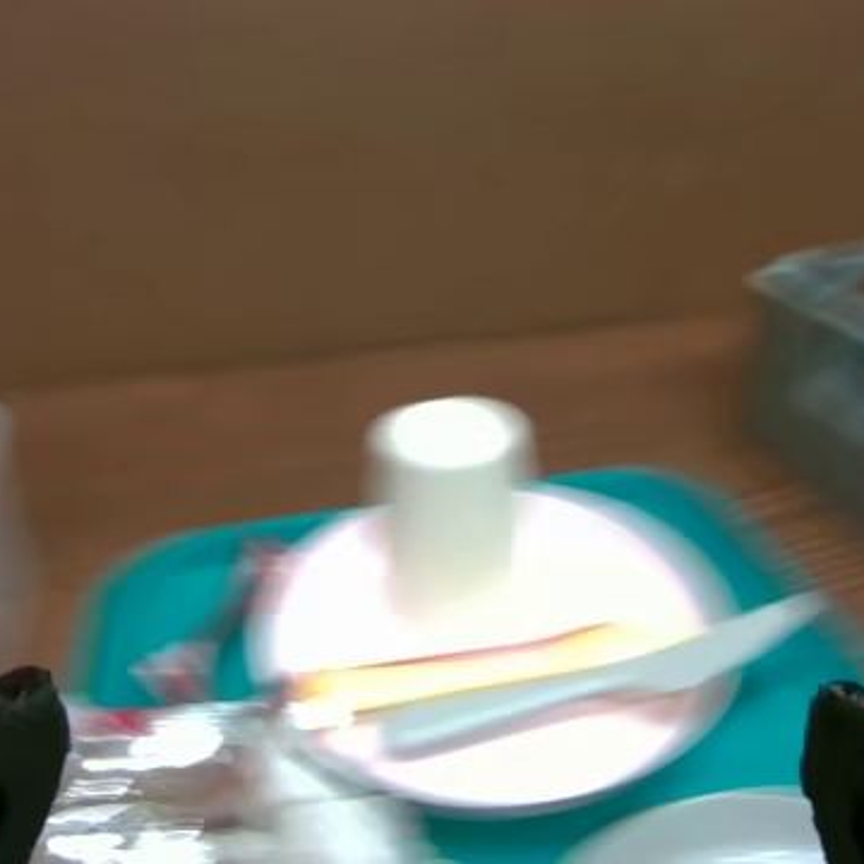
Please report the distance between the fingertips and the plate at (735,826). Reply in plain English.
Straight-line range from the fingertips to the plate at (735,826): 19.8 centimetres.
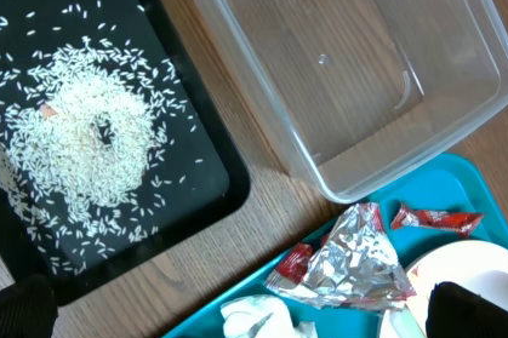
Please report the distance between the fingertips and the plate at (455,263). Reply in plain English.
Straight-line range from the fingertips to the plate at (455,263): 34.7 centimetres.
